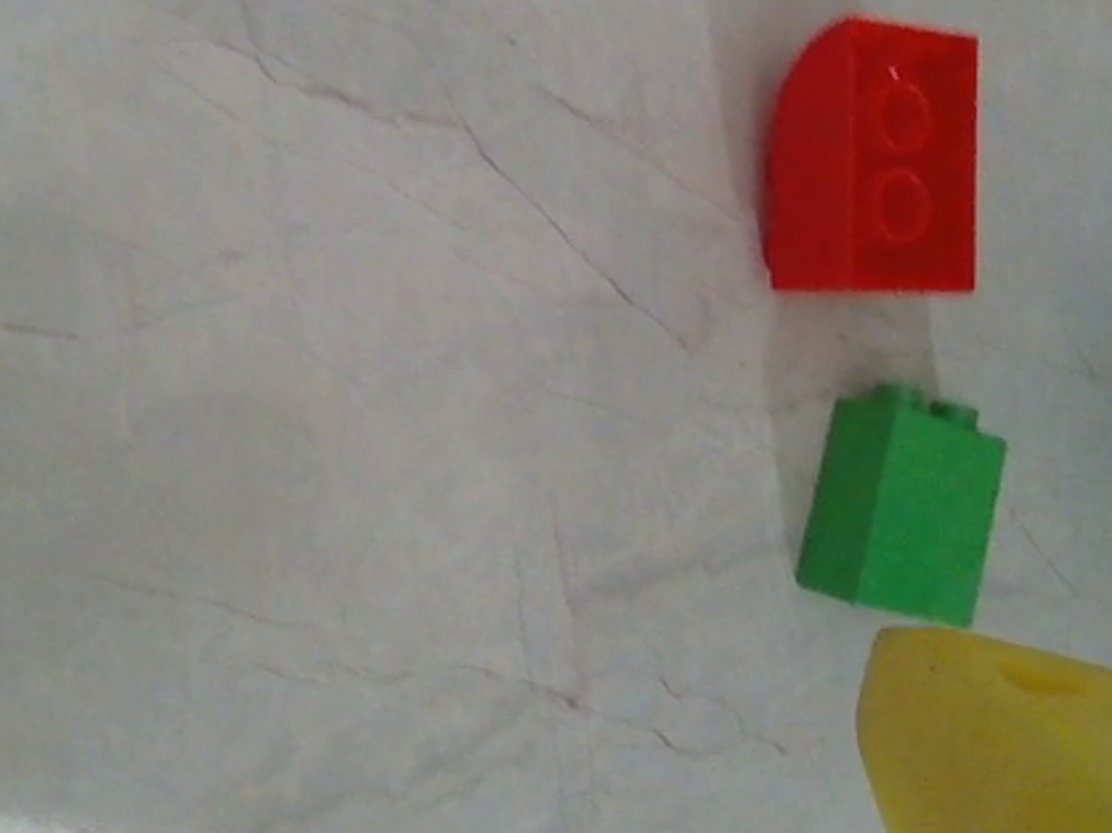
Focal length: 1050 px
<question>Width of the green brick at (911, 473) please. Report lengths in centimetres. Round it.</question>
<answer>Roughly 3 centimetres.</answer>
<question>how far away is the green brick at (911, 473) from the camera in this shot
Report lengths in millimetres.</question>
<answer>Roughly 195 millimetres.</answer>
